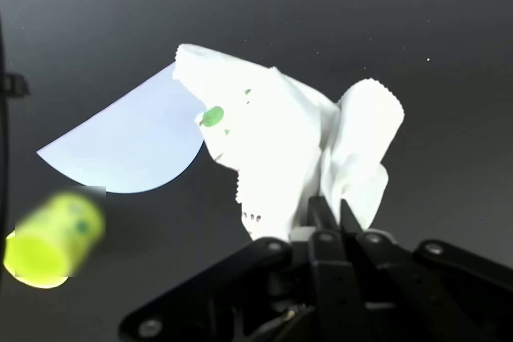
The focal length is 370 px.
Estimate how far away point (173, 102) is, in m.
0.45
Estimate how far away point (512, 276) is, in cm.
10.6
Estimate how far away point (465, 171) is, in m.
0.47
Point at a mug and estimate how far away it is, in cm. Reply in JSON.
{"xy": [53, 238], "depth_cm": 45.0}
